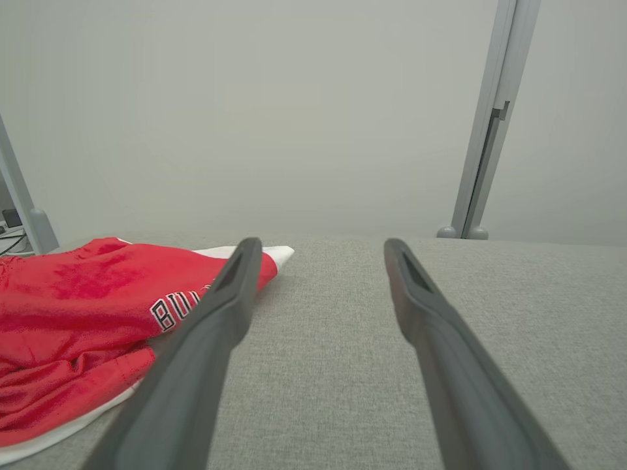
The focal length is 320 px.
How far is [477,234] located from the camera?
684 mm

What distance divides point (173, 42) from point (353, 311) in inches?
23.05

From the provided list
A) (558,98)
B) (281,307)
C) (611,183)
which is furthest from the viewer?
(611,183)

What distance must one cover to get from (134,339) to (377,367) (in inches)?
6.53

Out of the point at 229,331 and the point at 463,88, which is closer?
the point at 229,331

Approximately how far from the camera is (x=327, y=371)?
21.9 centimetres

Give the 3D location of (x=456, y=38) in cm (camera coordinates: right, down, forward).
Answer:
(24.3, -33.7, 51.6)

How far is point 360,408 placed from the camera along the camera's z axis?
19.5cm

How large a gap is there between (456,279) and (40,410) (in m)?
0.33

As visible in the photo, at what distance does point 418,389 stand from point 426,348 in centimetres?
15.8

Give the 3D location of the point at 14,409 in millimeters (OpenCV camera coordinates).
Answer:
(-166, 97, 180)

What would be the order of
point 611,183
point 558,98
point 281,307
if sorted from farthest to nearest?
point 611,183 > point 558,98 > point 281,307

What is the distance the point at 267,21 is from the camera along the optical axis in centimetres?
53.9

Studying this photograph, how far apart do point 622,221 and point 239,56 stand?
86.1 cm

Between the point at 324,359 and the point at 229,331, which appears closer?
the point at 229,331

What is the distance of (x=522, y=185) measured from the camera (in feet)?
2.06

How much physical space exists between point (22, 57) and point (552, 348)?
94.1 centimetres

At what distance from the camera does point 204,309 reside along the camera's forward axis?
7.5cm

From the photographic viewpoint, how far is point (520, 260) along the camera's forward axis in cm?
33.7

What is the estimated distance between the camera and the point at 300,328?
0.26 metres

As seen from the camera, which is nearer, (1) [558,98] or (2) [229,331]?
(2) [229,331]

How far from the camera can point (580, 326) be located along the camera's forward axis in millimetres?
246

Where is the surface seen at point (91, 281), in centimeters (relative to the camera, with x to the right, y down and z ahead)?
(-19.2, 4.0, 28.5)
